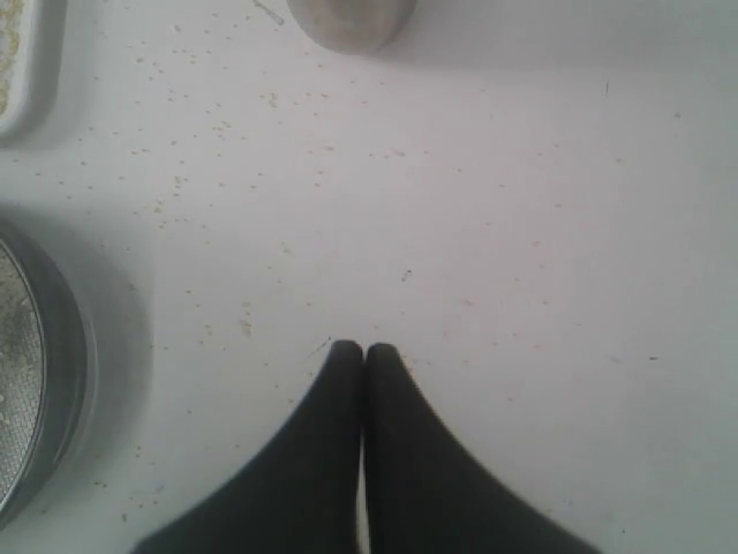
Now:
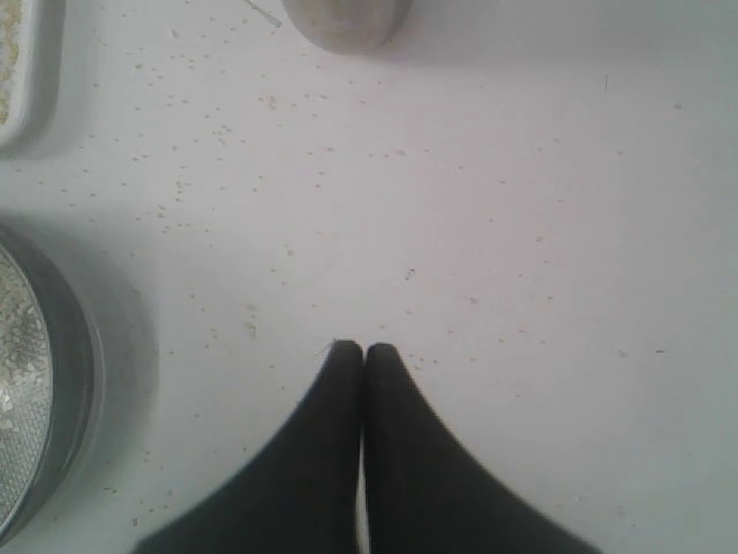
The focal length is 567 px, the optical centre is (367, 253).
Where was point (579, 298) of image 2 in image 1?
[575, 303]
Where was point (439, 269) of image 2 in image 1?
[436, 271]
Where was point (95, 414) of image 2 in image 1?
[87, 408]
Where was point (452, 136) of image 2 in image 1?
[452, 139]
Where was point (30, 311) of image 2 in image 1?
[24, 302]
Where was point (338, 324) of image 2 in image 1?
[332, 324]
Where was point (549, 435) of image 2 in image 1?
[541, 440]
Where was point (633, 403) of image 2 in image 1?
[626, 409]
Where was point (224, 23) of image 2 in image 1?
[227, 19]
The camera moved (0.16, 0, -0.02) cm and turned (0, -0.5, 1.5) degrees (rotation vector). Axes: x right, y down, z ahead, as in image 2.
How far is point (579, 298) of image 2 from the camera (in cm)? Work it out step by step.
Same point in image 1: (575, 303)
Lens distortion: small
Without the rotation = (575, 303) rotated by (0, 0.5, -1.5) degrees = (582, 298)
Disparity in x = 582 − 579 = 3 px, too small to triangulate
Depth ≈ 32.0 cm
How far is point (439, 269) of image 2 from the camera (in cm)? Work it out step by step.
Same point in image 1: (436, 271)
Lens distortion: small
Without the rotation = (436, 271) rotated by (0, 0.5, -1.5) degrees = (441, 269)
Disparity in x = 441 − 439 = 2 px, too small to triangulate
Depth ≈ 32.6 cm
